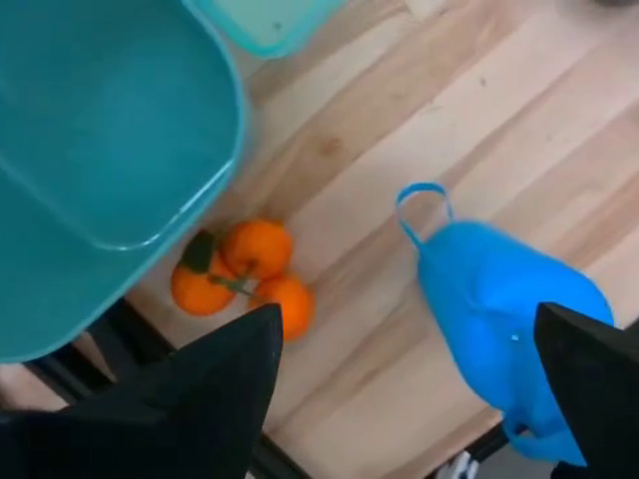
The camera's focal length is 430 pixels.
<question>Would rotating the camera to the right push the blue cup at pixel (509, 319) further from the centre of view?</question>
<answer>no</answer>
<question>Which side of the image centre is crowded by the blue cup at pixel (509, 319), left or right?</question>
<answer>right</answer>
